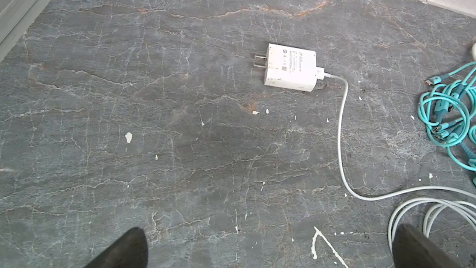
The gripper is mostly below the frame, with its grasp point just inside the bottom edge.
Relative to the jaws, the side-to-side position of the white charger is 1.0 inches to the right.
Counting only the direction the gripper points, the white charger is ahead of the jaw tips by 8.6 inches.
